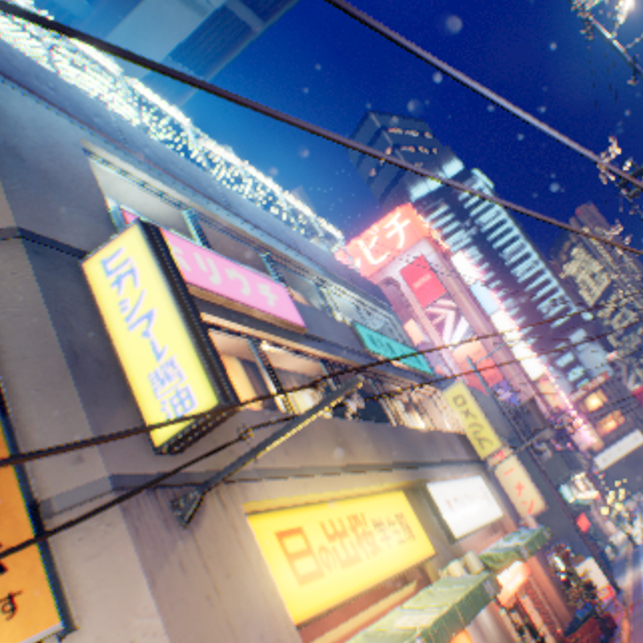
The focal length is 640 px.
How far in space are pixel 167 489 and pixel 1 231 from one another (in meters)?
3.26

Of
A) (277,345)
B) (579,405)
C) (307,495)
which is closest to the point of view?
(307,495)

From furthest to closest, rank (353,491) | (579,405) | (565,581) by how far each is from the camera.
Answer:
(579,405) → (565,581) → (353,491)

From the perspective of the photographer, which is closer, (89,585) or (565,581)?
(89,585)

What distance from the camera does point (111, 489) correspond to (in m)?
6.27

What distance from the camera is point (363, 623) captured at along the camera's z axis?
8.88 metres

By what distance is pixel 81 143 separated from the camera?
1004cm

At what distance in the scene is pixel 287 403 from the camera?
1074 centimetres

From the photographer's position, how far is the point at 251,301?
11.4 m

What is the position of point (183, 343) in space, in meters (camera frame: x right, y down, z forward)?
(-1.37, 0.20, 7.19)

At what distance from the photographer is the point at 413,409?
19.2m

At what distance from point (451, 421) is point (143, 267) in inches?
578

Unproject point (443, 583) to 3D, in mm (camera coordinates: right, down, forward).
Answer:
(2162, 4392, 10974)

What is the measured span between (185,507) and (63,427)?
1349mm

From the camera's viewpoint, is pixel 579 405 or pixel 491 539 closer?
pixel 491 539

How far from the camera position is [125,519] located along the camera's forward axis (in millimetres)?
6160

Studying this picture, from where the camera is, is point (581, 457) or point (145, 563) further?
point (581, 457)

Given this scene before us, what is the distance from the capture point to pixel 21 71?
979cm

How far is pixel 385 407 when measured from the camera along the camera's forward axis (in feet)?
56.1

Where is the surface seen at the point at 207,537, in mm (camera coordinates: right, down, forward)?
(-1042, 2120, 6888)

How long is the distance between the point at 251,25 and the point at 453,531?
20984 millimetres

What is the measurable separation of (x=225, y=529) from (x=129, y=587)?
1451mm

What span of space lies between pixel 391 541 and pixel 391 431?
341 cm
